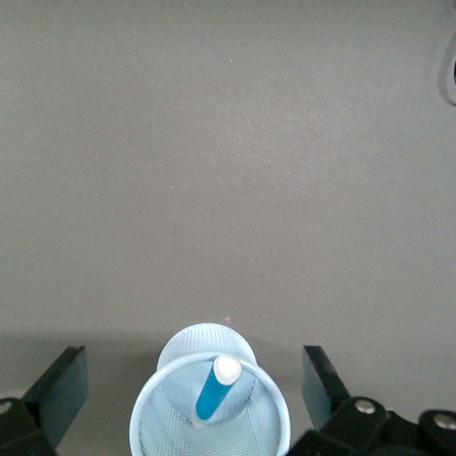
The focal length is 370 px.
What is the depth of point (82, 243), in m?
0.296
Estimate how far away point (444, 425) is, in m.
0.093
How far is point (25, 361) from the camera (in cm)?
29.3
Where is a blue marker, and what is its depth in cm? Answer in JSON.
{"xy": [217, 389], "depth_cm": 19.9}
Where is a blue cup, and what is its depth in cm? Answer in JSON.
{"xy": [160, 429], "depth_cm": 23.0}
